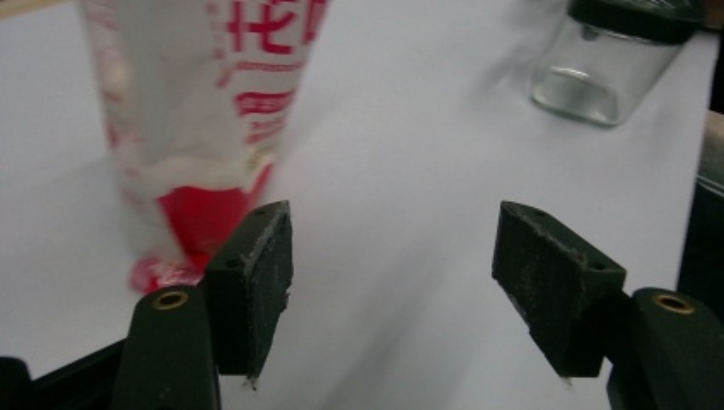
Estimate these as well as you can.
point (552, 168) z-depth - 9.7 inches
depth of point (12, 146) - 8.9 inches
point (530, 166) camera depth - 9.7 inches
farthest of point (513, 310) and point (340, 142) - point (340, 142)
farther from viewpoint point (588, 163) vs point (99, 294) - point (588, 163)
